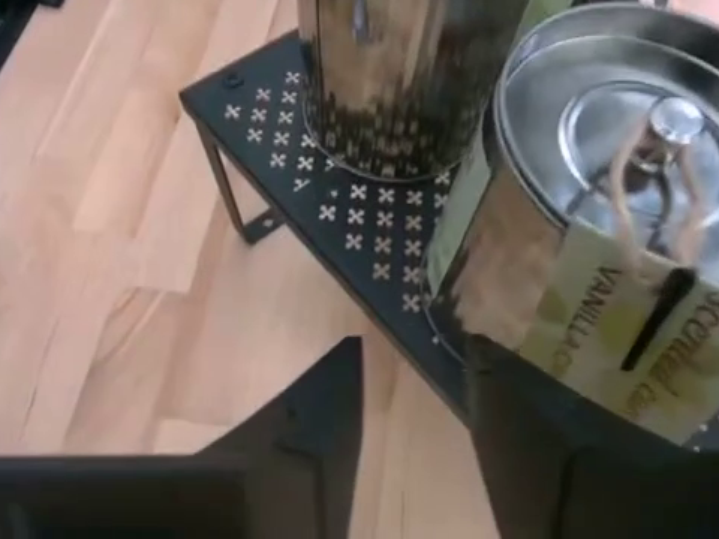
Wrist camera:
Does the tagged silver holder at (653, 157) appear deeper in the image than the surface at (270, 339)? Answer yes or no. No
If I'm looking through this camera, how far away is the surface at (89, 367)? I need it in millimetres. Number only. 300
Which is closest to the camera between the surface at (336, 440) and the surface at (480, 105)? surface at (336, 440)
how far is the surface at (303, 422) from the surface at (270, 339) in real life
I need it in millimetres. Number only. 250
What's the camera's distance to the surface at (653, 262)? I need it in millimetres. Number only. 78
Can you tell how far the surface at (303, 422) is from the camera? I need it in millimetres. Number only. 65
need distance the surface at (89, 367) to the tagged silver holder at (653, 157)
I need it in millimetres. Number only. 314
